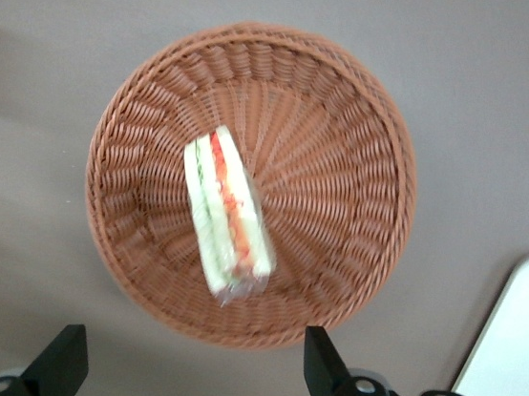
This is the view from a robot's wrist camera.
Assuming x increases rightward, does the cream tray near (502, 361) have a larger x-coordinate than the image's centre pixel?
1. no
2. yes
2.
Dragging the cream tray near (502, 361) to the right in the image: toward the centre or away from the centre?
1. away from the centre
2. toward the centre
1.
